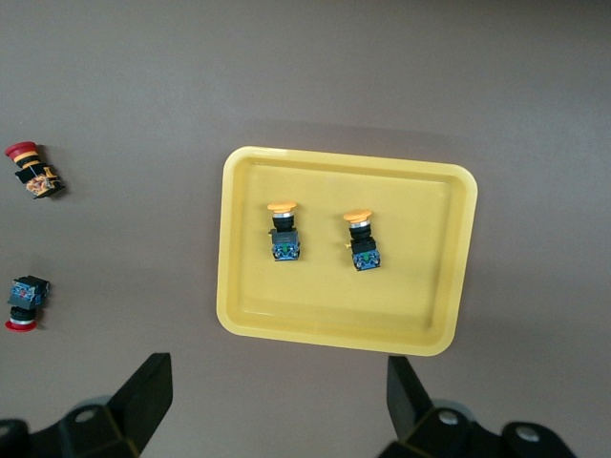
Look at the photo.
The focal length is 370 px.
* **the yellow tray near (333, 315) width, estimated:** 13.1 inches
* **range to the yellow tray near (333, 315):** 21.3 inches
